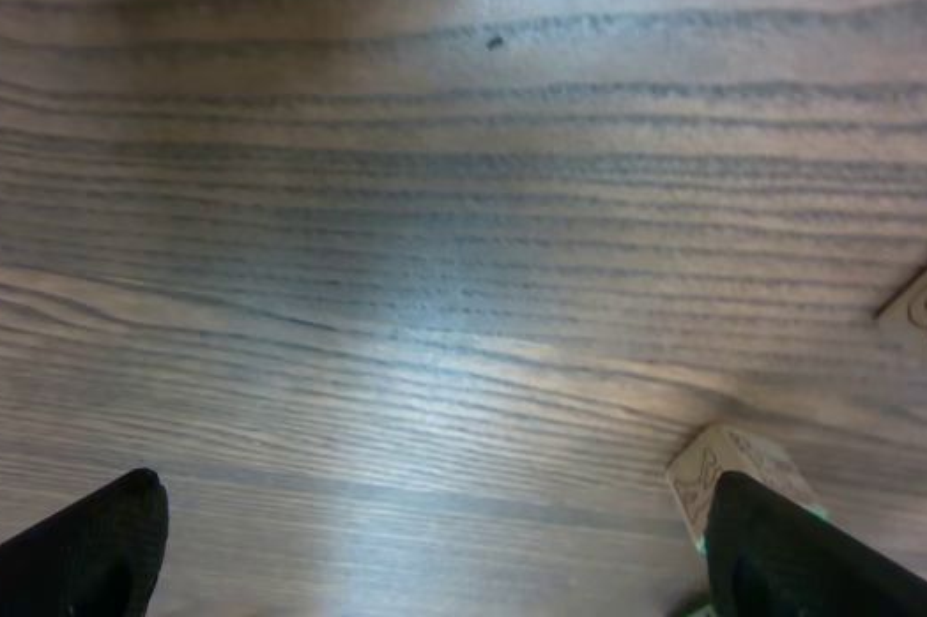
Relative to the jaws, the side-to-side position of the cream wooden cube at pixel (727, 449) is 97 millimeters right.
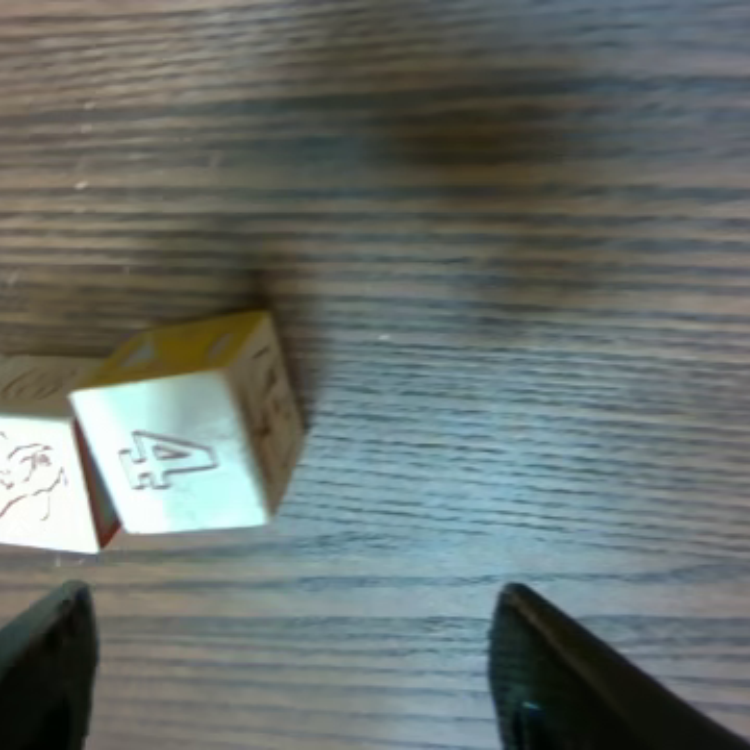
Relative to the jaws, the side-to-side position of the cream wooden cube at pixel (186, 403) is 17 millimeters left.
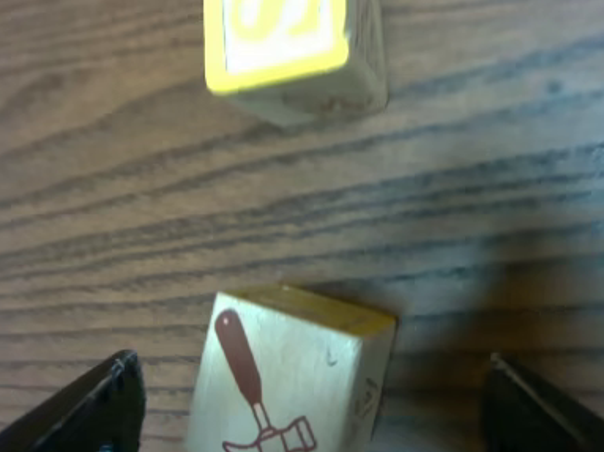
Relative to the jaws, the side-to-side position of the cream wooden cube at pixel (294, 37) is 3 millimeters left.
